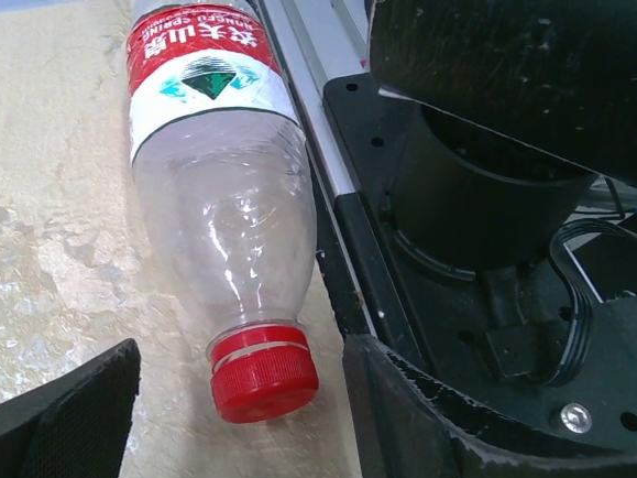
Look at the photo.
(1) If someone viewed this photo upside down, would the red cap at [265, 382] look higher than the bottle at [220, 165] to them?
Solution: yes
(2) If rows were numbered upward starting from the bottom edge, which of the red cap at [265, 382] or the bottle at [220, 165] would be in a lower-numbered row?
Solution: the red cap
